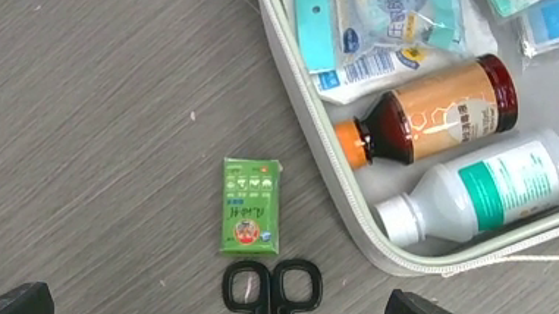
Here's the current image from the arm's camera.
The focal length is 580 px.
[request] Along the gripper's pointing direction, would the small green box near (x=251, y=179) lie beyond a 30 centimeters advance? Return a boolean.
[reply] False
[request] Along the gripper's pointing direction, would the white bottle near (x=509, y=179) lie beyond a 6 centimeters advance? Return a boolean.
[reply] True
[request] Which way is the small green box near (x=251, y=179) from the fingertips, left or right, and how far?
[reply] 1.8 centimeters right.
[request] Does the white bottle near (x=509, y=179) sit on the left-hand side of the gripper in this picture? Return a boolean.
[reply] False
